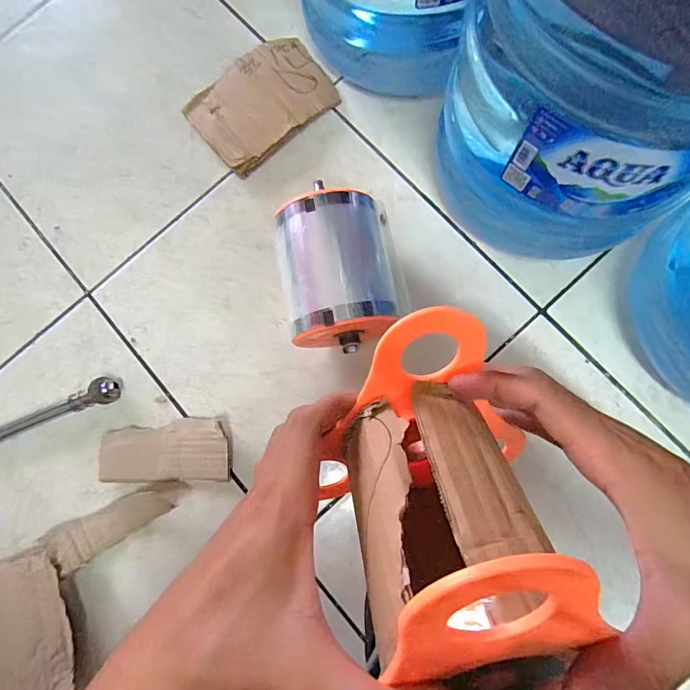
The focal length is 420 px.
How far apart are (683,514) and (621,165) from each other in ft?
0.823

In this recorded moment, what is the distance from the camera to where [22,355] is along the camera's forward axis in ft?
1.754

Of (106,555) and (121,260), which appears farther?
(121,260)

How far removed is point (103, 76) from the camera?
589 mm

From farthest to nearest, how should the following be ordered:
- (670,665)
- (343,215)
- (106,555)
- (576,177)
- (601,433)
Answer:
(106,555) → (343,215) → (576,177) → (601,433) → (670,665)

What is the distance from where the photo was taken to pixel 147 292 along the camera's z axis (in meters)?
0.539

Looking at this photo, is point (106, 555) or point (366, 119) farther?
point (366, 119)

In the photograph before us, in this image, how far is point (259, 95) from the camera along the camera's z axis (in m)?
0.551

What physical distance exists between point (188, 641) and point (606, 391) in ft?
1.602

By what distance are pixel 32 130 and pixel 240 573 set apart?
2.253 feet

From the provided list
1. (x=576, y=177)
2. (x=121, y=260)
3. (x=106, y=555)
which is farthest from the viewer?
(x=121, y=260)

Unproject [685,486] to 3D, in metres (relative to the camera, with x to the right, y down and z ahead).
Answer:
(0.141, 0.058, 0.173)

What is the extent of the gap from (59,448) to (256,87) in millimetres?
520

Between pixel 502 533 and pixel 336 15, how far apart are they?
1.948ft

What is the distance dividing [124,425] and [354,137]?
0.465 m

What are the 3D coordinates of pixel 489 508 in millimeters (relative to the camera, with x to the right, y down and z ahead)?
(60, 69, 175)

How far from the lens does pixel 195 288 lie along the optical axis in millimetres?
531

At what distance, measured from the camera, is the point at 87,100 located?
0.577 m

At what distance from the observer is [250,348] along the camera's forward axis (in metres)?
0.518

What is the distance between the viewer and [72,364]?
52.2cm

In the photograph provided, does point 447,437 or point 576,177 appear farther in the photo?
point 576,177

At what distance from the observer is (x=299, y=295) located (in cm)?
42.7

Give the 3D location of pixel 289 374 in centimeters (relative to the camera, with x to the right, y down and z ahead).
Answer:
(-6.9, 3.6, 51.7)
